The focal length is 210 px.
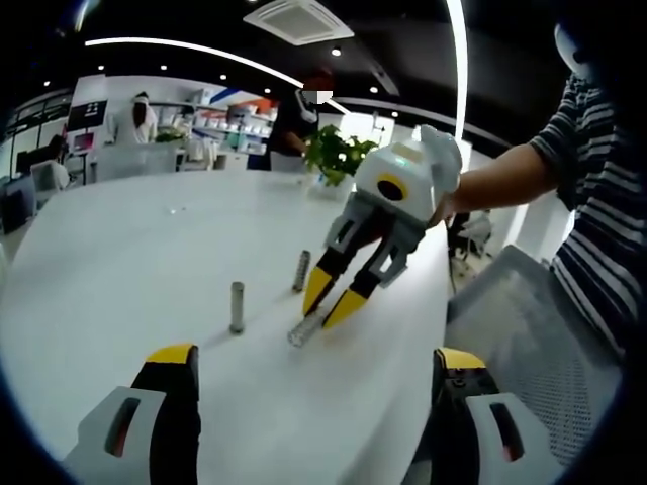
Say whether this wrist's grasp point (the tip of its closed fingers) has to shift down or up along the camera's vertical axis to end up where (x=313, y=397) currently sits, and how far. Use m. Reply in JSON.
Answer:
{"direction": "down", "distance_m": 0.067}

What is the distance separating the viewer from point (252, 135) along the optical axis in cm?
404.2

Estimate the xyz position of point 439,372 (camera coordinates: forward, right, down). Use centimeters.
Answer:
(8.0, 5.8, 6.0)

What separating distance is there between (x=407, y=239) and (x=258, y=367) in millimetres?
180

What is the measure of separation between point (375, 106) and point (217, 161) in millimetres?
3955

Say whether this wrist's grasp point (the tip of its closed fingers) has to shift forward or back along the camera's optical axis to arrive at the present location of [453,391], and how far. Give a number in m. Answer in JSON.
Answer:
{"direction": "back", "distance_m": 0.059}

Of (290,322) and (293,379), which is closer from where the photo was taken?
(293,379)

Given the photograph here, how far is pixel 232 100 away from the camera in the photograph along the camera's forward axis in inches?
147.65

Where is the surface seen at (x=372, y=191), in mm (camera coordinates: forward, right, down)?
(180, 46, -52)

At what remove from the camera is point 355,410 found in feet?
0.474

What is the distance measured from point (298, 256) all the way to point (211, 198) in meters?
0.388

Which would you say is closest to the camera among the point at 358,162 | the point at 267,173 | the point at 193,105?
the point at 358,162

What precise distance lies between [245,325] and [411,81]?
457.5cm

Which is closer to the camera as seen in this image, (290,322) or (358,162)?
(290,322)

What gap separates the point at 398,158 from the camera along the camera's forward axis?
0.463 feet

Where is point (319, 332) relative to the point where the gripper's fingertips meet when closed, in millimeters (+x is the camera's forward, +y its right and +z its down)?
(110, -4, 33)

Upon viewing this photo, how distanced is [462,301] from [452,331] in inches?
2.56

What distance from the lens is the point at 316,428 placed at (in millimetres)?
124

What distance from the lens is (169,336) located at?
0.518 ft

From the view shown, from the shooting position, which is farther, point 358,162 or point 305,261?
point 358,162

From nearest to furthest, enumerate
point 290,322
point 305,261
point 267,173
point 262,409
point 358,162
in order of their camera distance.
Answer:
point 262,409 → point 290,322 → point 305,261 → point 358,162 → point 267,173

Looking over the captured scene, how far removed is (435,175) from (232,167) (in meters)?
3.121

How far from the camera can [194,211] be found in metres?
0.451

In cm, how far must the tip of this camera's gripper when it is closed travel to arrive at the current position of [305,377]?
8.0

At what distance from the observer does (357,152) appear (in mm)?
820

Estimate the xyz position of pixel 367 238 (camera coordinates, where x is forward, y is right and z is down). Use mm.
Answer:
(211, 47, -12)

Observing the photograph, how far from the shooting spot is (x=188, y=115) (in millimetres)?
3246
